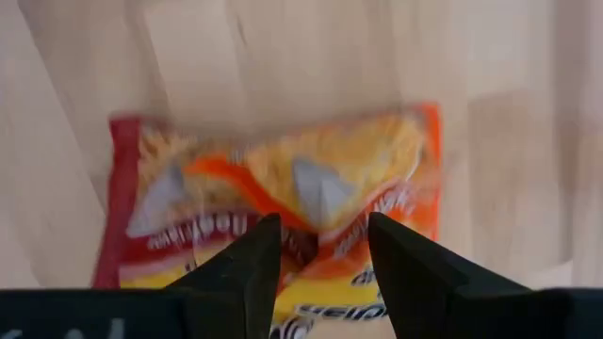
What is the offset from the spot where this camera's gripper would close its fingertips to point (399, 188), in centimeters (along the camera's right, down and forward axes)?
(3.0, -1.1, 1.2)

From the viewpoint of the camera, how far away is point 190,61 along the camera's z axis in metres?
0.152

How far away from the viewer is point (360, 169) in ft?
0.350

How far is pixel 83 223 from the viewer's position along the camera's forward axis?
6.21 inches

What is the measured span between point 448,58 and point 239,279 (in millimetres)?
181

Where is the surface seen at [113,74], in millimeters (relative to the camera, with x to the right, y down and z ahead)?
(-89, -46, 145)

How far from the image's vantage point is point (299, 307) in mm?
104

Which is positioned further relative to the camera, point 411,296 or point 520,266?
point 520,266

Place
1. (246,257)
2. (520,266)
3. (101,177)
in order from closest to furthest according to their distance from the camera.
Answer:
1. (246,257)
2. (101,177)
3. (520,266)

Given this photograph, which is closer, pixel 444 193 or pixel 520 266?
pixel 444 193

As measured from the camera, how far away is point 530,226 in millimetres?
227

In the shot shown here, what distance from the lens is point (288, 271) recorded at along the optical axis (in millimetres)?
100

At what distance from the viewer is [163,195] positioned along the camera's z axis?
0.132 m

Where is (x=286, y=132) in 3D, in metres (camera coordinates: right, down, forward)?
(-0.007, -0.022, 0.170)

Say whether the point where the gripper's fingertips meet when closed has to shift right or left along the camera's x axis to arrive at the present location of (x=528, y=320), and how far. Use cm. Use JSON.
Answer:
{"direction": "right", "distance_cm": 2.2}

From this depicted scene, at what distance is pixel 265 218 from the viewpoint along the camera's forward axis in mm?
97

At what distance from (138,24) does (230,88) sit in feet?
0.166

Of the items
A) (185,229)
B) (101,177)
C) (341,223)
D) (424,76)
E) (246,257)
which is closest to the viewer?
(246,257)

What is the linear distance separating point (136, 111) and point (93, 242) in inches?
2.92

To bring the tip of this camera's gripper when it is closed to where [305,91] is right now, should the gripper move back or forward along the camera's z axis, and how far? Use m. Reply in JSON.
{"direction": "forward", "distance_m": 0.058}

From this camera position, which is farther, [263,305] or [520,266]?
[520,266]

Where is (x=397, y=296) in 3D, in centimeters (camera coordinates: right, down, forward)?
(2.7, 3.4, 8.3)

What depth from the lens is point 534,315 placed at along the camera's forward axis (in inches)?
1.62

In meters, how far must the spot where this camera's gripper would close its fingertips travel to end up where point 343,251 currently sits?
0.013

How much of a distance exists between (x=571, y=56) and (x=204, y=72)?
9.23 inches

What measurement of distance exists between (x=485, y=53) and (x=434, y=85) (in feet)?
0.128

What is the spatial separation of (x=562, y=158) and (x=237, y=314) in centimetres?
26.2
